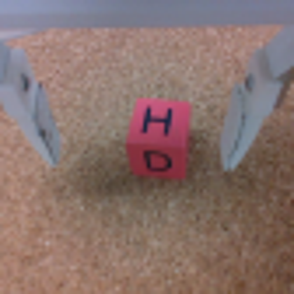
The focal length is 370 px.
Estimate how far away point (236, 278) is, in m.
0.195
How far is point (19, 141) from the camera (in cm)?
26.6
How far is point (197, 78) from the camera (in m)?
0.288
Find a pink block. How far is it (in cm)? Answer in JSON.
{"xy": [176, 138], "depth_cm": 20.5}
